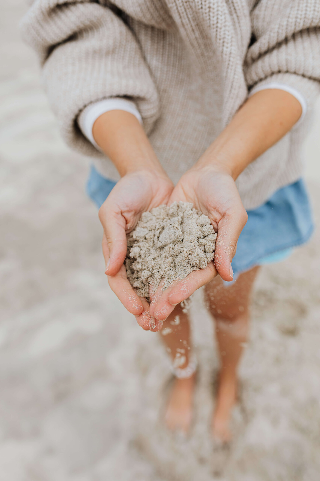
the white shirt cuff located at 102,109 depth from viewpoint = 50.1 centimeters.
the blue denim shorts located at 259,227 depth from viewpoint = 60.1 centimeters.
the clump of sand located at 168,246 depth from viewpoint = 44.2 centimeters.
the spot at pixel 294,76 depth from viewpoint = 47.7 centimeters.
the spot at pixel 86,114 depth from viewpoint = 50.4 centimeters.
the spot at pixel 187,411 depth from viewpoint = 76.5 centimeters.
